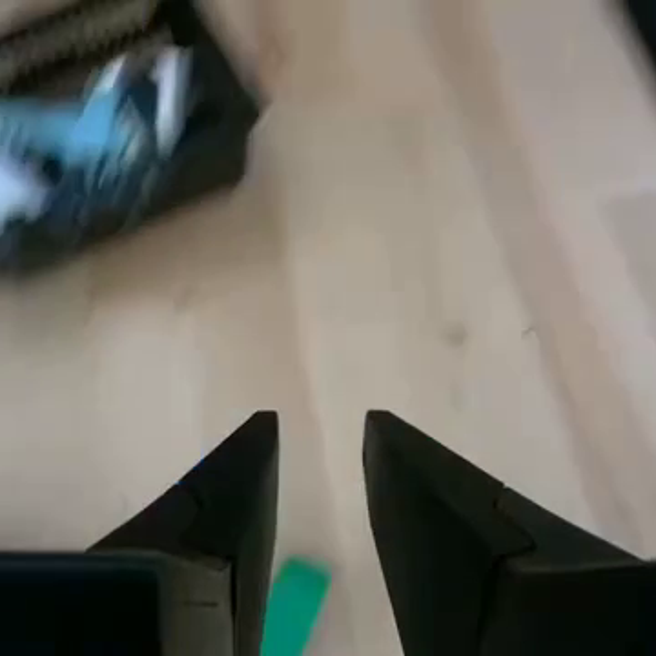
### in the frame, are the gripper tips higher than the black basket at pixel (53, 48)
No

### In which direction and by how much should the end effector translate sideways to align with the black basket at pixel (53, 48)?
Left 114 millimeters

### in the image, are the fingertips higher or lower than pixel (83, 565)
Higher

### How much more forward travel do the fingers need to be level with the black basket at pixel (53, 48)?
Roughly 221 millimeters

